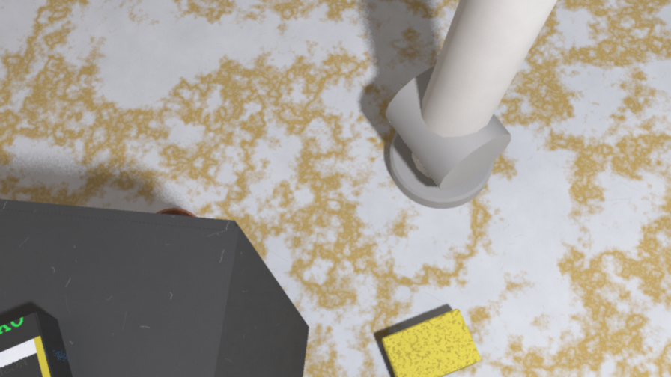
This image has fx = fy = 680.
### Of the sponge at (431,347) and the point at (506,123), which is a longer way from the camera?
The point at (506,123).

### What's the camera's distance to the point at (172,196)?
94.2 centimeters.

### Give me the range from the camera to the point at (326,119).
96.6 centimeters.

